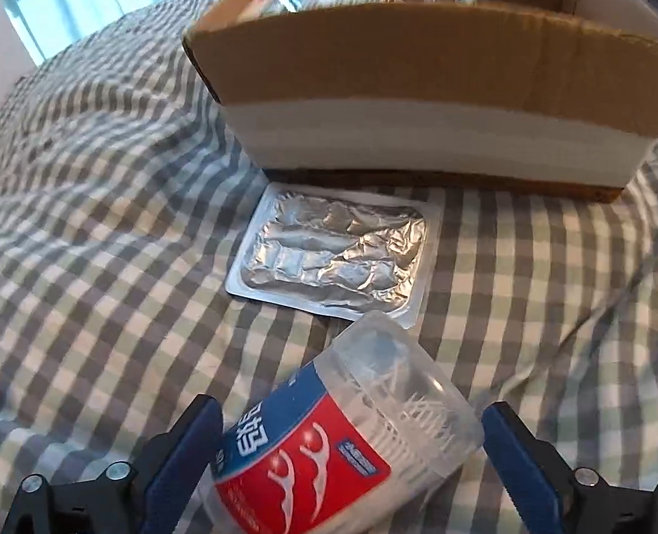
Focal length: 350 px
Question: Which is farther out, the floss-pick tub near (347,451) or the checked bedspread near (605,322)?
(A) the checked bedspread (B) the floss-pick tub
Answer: A

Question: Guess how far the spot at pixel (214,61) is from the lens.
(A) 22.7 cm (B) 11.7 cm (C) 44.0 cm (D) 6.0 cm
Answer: B

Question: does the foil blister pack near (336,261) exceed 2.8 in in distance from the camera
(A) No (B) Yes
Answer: B

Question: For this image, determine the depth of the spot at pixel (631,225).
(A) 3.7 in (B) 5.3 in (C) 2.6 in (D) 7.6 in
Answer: B

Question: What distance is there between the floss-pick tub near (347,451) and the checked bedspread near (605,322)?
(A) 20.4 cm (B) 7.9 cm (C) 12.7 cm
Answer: C

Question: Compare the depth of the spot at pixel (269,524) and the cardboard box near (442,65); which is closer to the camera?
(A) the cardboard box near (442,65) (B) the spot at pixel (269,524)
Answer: B

